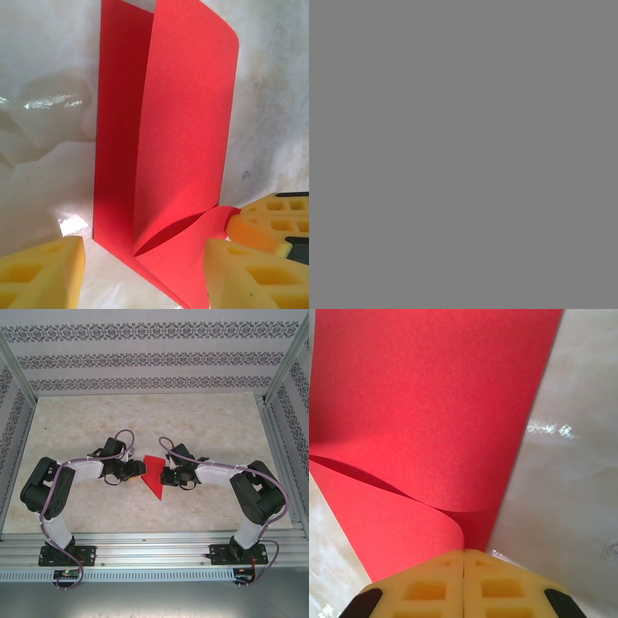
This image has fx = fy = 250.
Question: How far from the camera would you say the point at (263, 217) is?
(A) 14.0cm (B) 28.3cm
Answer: A

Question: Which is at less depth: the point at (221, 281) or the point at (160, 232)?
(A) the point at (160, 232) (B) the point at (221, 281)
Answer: B

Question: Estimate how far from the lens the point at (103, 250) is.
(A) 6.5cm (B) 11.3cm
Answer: B

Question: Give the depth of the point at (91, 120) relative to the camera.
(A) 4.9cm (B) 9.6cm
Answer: B

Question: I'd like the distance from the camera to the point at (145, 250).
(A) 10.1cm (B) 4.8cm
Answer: A

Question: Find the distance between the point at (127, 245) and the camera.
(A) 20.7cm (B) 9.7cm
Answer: B

